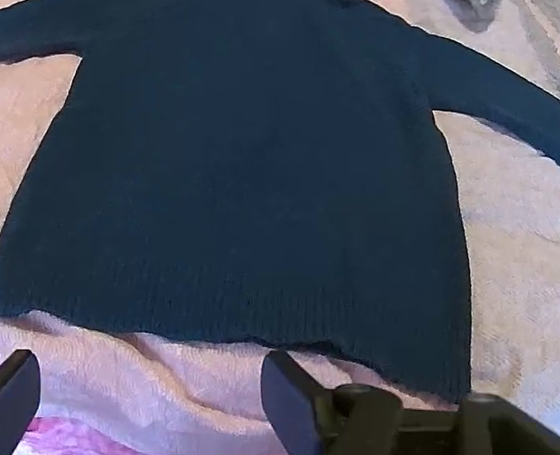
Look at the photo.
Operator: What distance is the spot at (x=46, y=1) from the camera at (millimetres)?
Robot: approximately 700 mm
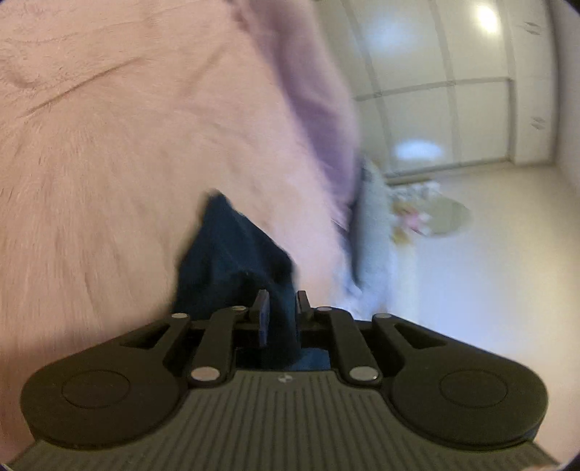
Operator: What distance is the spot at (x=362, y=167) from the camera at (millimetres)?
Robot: approximately 715 mm
